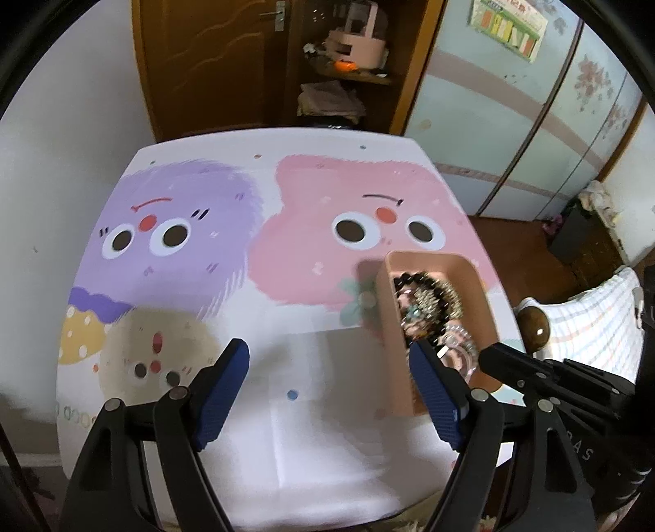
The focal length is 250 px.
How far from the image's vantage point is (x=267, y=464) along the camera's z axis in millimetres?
189

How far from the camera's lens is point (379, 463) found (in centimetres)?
19.9

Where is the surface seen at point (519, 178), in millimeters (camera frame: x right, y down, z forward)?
(1197, -616, 1129)

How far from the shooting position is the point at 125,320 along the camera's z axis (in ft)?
0.774

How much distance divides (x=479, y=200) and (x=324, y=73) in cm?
115.8

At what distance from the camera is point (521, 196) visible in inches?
50.58

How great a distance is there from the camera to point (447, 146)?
94.6 cm

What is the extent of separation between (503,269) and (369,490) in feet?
4.999

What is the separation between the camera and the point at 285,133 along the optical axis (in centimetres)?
46.5

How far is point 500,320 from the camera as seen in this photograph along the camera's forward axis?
0.300m

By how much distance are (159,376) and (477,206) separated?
170.9 cm

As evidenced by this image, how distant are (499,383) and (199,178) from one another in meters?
0.521

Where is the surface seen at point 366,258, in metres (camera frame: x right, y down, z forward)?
(0.053, -0.026, 0.324)

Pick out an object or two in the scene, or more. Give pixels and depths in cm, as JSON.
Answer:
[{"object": "tablecloth", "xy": [205, 287], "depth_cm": 27.5}]

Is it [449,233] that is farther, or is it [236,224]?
[449,233]

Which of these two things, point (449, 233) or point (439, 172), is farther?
point (439, 172)

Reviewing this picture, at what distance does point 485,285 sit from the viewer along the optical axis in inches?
12.93
